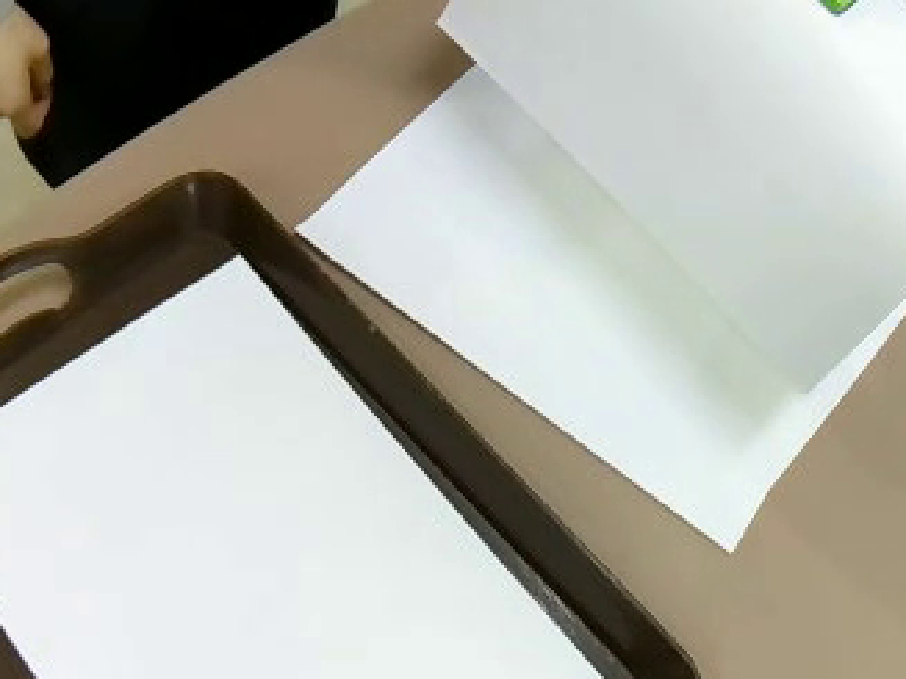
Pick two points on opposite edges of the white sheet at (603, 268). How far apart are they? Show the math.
Physical size ≈ 30.0 cm
Endpoints: (410, 127), (817, 425)
Size in pixels = sqrt((817 - 410)^2 + (425 - 127)^2) = 504 px
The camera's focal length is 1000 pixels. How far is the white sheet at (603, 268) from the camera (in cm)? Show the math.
Depth = focal length * physical size / size in pixels = 1000 * 30.0 / 504 = 59.5 cm
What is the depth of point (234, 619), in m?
0.452
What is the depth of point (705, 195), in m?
0.499
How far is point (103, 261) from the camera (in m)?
0.499
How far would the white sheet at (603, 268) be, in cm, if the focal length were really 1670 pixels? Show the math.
Depth = focal length * physical size / size in pixels = 1670 * 30.0 / 504 = 99.4 cm
